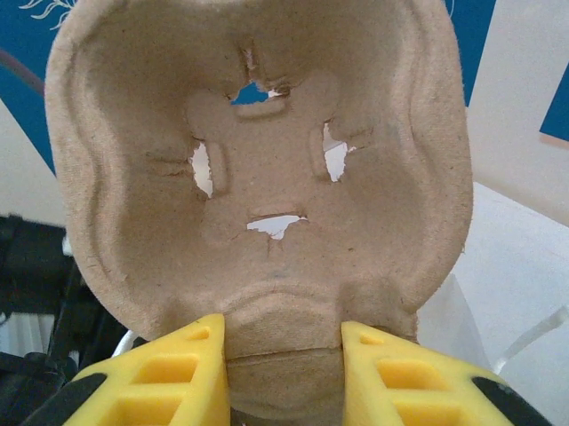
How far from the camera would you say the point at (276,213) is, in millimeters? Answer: about 125 mm
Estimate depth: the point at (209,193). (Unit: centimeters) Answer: about 12.6 cm
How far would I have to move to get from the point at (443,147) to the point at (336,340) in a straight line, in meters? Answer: about 0.054 m
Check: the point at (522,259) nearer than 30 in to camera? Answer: yes
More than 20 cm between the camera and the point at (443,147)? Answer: no
